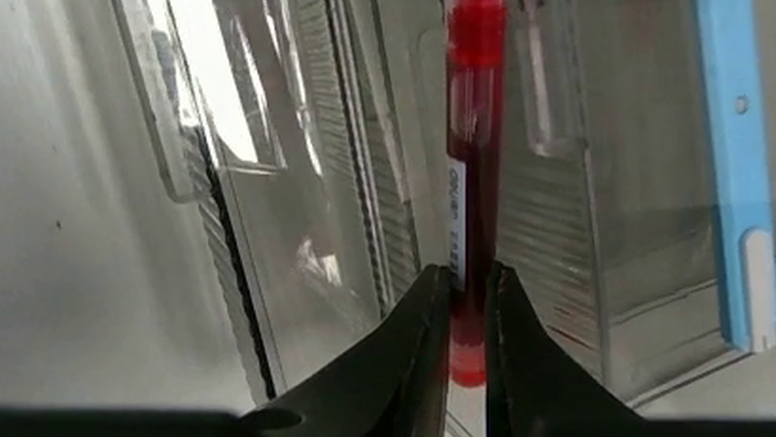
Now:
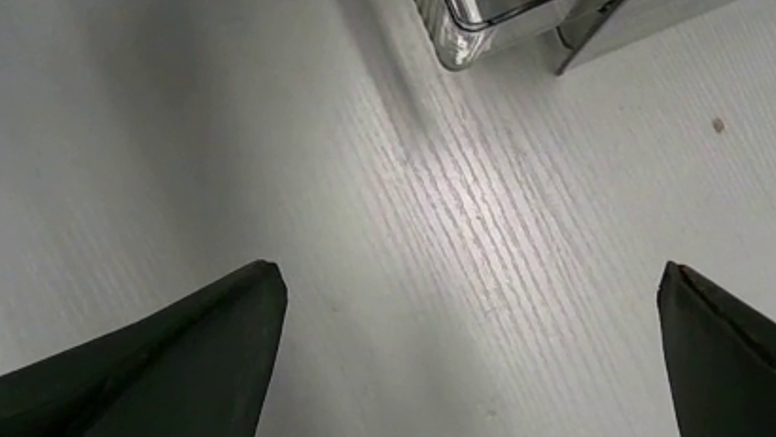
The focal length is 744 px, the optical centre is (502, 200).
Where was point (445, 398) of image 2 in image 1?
out of view
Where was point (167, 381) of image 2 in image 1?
on the gripper
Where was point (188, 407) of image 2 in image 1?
on the gripper
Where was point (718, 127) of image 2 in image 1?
hidden
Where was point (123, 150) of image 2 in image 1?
out of view
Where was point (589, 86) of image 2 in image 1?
hidden
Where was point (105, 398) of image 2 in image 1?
on the gripper
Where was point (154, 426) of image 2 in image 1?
on the gripper
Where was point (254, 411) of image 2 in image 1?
on the gripper
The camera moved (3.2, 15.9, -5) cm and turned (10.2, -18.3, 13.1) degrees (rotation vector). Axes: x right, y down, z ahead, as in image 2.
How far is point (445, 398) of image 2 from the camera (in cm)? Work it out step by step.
Same point in image 1: out of view, so can't triangulate
Estimated depth ≈ 29.6 cm
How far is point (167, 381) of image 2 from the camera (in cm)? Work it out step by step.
Same point in image 1: it moves with the camera, so can't triangulate
Estimated depth ≈ 9.9 cm
